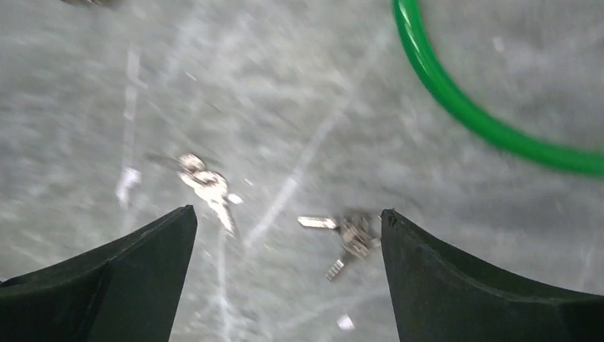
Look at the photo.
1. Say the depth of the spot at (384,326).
About 22.6 centimeters.
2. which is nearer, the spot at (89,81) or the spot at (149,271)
The spot at (149,271).
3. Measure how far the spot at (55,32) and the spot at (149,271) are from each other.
About 23.1 centimeters.
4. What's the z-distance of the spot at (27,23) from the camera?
About 25.4 centimeters.
